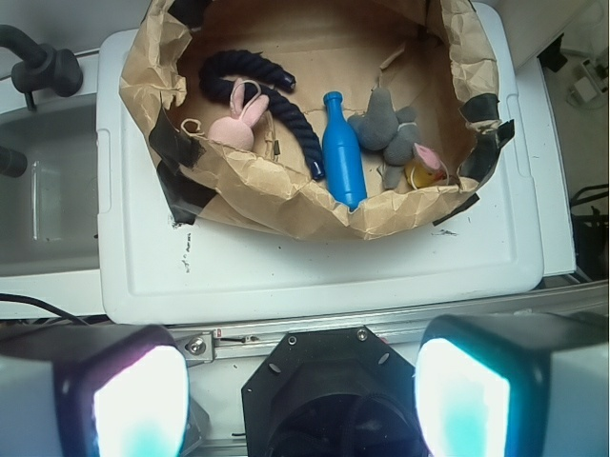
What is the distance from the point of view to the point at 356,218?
183mm

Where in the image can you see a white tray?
(315,275)

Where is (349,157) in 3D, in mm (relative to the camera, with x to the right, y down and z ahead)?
(48, -61, 252)

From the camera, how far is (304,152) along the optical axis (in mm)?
265

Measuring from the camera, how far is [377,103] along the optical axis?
0.802 ft

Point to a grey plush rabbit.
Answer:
(390, 128)

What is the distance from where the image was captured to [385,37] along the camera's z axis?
27.9 cm

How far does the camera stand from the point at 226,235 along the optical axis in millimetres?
278

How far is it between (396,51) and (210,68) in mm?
168

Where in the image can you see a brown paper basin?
(276,195)

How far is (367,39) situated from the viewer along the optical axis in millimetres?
281

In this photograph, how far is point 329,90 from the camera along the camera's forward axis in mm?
278

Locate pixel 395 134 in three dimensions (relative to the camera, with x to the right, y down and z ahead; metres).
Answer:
(0.085, -0.080, 0.252)

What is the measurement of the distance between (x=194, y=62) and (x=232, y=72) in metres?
0.040

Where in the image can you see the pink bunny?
(238, 122)

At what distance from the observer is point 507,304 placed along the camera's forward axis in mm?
271

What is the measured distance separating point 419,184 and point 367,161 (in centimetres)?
4.8

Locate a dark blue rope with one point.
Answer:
(271, 89)

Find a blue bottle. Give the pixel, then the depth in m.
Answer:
[342, 156], 0.252 m
